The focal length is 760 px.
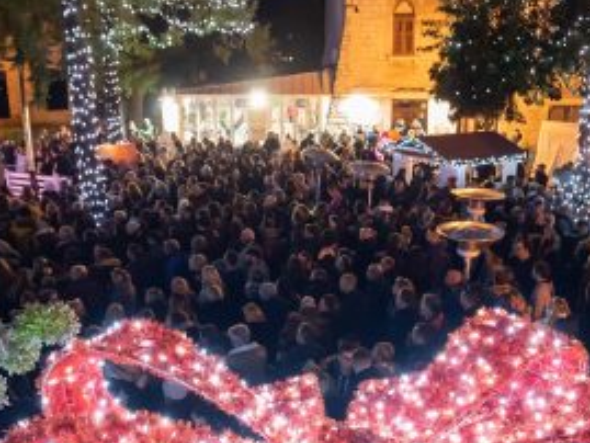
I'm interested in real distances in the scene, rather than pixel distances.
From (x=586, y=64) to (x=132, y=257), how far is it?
1176 cm

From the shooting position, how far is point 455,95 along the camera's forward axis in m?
19.4

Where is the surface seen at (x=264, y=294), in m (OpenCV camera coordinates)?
(-0.32, 0.80, 8.10)

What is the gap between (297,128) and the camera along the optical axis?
26.5m

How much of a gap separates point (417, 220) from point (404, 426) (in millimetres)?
9606

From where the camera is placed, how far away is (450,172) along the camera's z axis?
18.2m

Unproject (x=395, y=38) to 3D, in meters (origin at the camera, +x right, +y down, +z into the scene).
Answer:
(3.42, -6.12, 25.93)

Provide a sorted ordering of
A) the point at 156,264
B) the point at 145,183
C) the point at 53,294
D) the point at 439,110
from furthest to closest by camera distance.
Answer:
the point at 439,110
the point at 145,183
the point at 156,264
the point at 53,294

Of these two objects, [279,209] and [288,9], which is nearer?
[279,209]

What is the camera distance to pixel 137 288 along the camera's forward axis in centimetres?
930

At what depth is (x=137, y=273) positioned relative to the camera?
30.7 feet

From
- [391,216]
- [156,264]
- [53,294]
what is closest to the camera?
[53,294]

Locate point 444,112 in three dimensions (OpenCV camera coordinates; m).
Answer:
(5.10, -3.66, 26.02)

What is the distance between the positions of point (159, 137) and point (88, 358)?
77.2 feet

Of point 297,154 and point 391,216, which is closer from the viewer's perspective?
point 391,216

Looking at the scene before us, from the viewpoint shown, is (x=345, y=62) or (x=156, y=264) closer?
(x=156, y=264)

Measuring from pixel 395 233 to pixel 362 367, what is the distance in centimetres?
434

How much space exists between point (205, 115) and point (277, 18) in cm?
1177

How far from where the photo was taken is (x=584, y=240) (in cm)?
1140

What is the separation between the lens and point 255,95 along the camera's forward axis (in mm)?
25610

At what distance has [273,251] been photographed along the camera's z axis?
9.91 m

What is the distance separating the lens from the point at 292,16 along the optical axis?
35.9 meters

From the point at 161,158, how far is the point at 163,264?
1212cm
